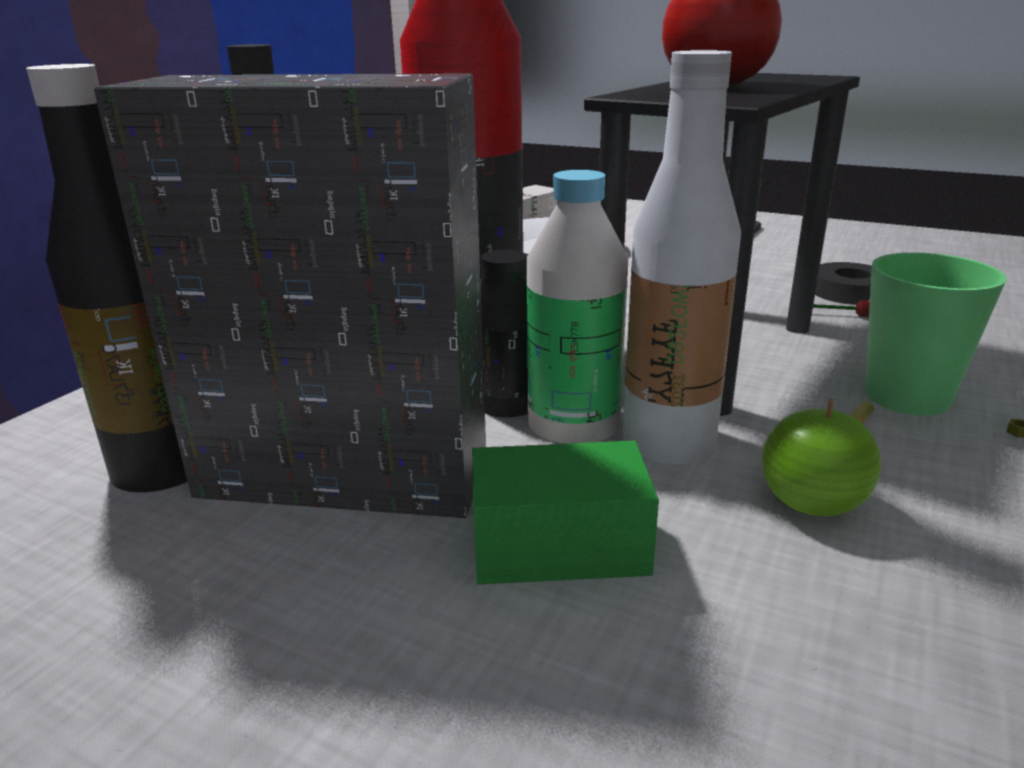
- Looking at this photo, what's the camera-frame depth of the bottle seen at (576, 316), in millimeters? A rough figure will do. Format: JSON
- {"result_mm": 461}
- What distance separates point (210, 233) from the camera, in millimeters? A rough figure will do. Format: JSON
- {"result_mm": 376}
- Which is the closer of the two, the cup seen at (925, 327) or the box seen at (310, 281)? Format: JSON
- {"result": "box"}
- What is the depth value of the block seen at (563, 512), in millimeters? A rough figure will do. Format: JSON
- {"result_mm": 364}
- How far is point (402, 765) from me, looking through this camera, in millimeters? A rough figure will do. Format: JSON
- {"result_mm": 291}
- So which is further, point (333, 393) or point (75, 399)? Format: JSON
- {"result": "point (75, 399)"}
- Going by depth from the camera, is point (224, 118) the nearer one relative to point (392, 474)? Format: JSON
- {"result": true}
